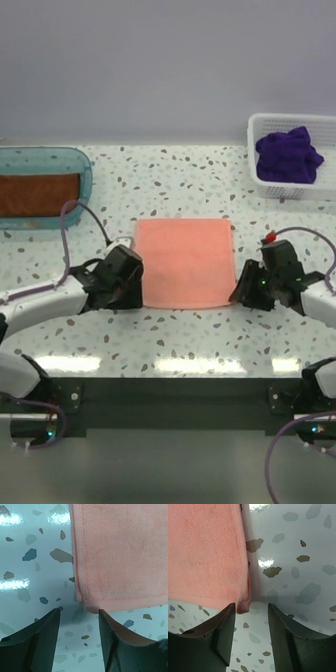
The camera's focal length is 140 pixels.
Say whether the towel near (194, 553) is located less than 8 centimetres from the camera that shot this.
No

From this vantage point, how far off is the surface at (221, 617)?
Estimated at 10.0 centimetres.

whether the surface at (258, 601) is farther from the viewer than the surface at (243, 657)
No

What's the camera depth reading for the surface at (257, 619)?
It's about 17.1 centimetres away.

As seen in the photo, which lies farther from the camera: the surface at (262, 625) or the surface at (327, 564)?
Farther: the surface at (262, 625)

From where this photo was taken, how far away is the surface at (206, 546)?
About 15.0 centimetres from the camera.

